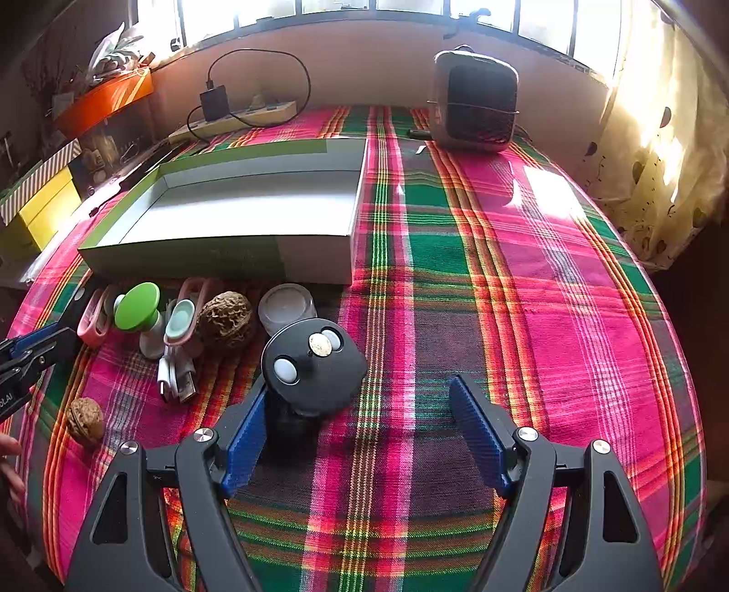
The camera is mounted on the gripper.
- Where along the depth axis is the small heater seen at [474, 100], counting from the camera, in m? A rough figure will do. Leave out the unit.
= 0.24
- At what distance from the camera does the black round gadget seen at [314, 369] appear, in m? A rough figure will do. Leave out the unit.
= 0.10
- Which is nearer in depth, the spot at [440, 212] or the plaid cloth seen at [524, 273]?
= plaid cloth seen at [524, 273]
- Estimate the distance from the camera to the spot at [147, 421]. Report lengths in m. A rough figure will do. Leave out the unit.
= 0.10
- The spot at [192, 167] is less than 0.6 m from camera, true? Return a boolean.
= True
